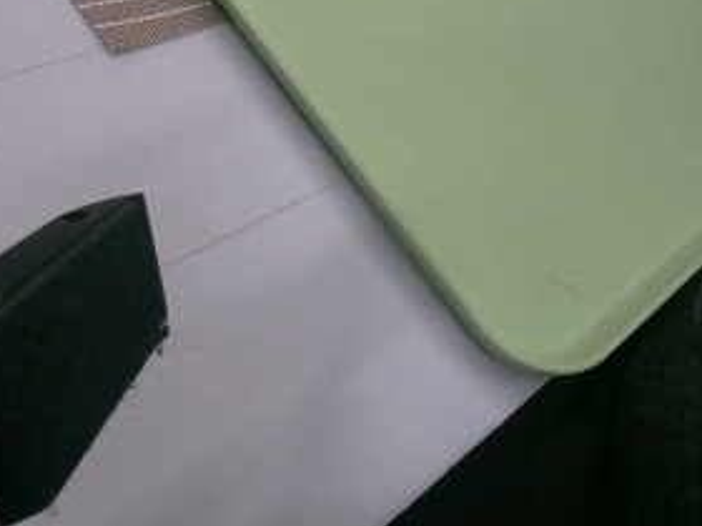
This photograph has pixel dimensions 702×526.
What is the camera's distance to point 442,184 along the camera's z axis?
219 mm

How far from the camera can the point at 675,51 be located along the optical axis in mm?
296

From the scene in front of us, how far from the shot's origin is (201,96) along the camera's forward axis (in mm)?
216

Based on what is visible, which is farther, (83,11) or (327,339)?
(83,11)

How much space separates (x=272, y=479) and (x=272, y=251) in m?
0.075

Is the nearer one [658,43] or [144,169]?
[144,169]

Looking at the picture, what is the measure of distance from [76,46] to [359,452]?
7.14 inches

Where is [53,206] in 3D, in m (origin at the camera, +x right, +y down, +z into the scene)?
(-0.096, -0.018, 0.184)

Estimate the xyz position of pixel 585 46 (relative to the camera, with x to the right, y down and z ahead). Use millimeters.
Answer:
(124, -115, 279)

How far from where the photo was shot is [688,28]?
30.9cm

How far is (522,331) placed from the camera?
0.198 meters

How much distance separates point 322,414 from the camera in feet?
0.566

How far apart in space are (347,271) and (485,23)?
0.158 m

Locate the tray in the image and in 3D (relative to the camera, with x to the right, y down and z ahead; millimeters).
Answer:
(562,116), at (101, -70, 252)

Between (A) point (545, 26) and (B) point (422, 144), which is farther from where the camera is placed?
(A) point (545, 26)

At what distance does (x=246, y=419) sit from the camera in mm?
167

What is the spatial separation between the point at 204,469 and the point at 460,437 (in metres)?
0.081

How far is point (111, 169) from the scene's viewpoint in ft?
0.637
